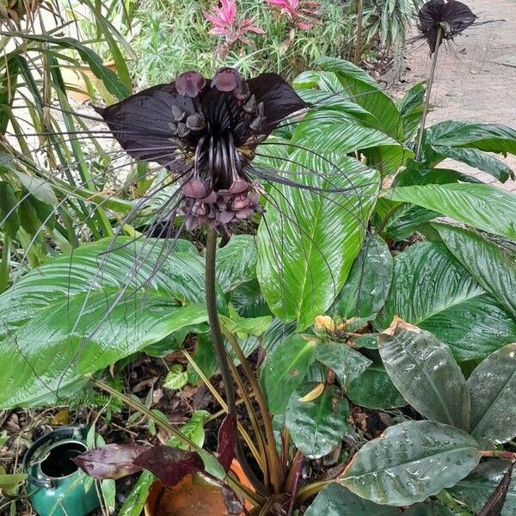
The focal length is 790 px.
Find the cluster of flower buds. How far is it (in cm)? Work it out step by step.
Position in the image: (218, 205)
Endpoints: (181, 207), (257, 201)
Size in the image = √((257 − 181)² + (207 − 201)²) = 76 px
Real size ≈ 10.3 cm
Distance = focal length × real size ÷ size in the image = 790 × 10.3 ÷ 76 = 107.1 cm
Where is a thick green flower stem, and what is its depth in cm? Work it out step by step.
Position in the image: (221, 352)
Endpoints: (208, 230), (257, 491)
Size in the image = √((257 − 208)² + (491 − 230)²) = 266 px
Real size ≈ 44.8 cm
Distance = focal length × real size ÷ size in the image = 790 × 44.8 ÷ 266 = 133.1 cm
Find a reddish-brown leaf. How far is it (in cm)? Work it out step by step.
Position in the image: (110, 461)
Endpoints: (78, 465), (144, 451)
Size in the image = √((144 − 78)² + (465 − 451)²) = 67 px
Real size ≈ 12.9 cm
Distance = focal length × real size ÷ size in the image = 790 × 12.9 ÷ 67 = 152.1 cm
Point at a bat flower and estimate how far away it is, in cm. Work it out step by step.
Position in the image: (205, 138)
Endpoints: (109, 128), (262, 140)
Size in the image = √((262 − 109)² + (140 − 128)²) = 153 px
Real size ≈ 20.7 cm
Distance = focal length × real size ÷ size in the image = 790 × 20.7 ÷ 153 = 106.9 cm
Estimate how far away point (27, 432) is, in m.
2.130
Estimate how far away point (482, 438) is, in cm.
143.7
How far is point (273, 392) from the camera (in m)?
1.596
